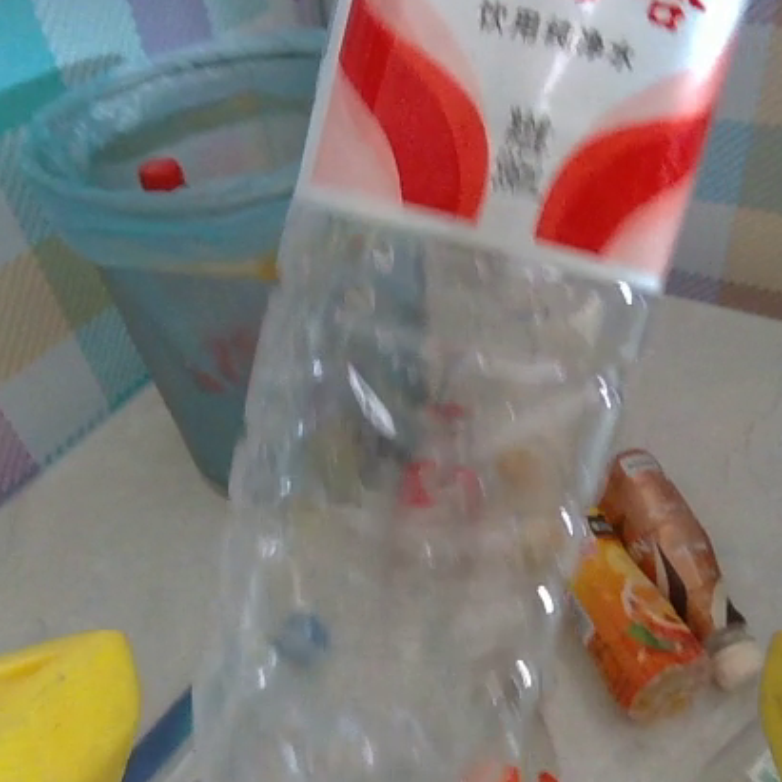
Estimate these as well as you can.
[request] How far off is the bottle at pixel (518, 92) from whoever took this picture? Round it.
[reply] 4 inches
